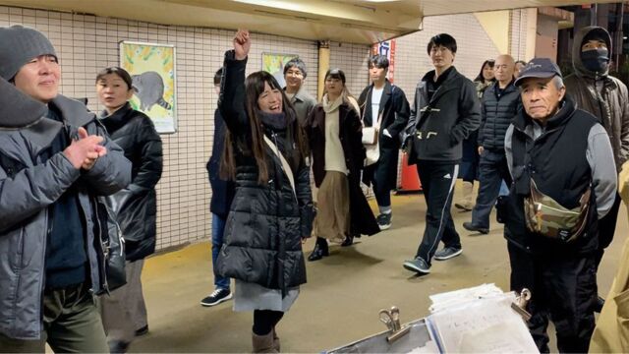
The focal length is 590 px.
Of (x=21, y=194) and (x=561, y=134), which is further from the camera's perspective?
(x=561, y=134)

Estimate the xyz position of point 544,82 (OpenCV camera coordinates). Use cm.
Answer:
(110, -45, 282)

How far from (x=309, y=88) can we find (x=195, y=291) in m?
3.02

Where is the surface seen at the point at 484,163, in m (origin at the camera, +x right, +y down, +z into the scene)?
(1.71, -0.13, 5.93)

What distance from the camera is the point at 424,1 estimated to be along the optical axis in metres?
5.14

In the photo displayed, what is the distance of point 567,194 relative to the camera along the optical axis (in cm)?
273

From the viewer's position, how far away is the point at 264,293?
3012mm

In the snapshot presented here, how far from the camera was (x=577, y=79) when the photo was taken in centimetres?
377

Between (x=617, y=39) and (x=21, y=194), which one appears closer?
(x=21, y=194)

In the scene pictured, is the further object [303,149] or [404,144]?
[404,144]

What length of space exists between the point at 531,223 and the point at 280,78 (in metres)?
3.75

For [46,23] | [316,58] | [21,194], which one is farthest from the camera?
[316,58]

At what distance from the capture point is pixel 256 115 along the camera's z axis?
299 cm

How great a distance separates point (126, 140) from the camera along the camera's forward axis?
10.2 ft

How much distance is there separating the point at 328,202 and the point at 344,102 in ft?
2.84

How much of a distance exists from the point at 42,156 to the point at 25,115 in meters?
0.17

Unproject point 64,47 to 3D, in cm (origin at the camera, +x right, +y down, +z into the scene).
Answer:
(-183, -95, 432)

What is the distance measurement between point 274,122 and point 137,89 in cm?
217

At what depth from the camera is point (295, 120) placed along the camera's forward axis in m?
3.18

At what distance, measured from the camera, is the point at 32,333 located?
1.90 metres

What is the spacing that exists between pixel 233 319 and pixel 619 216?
17.4ft

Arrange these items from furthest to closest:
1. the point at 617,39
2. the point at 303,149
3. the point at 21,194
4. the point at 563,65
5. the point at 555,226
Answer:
1. the point at 617,39
2. the point at 563,65
3. the point at 303,149
4. the point at 555,226
5. the point at 21,194

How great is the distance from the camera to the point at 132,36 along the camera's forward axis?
4750mm
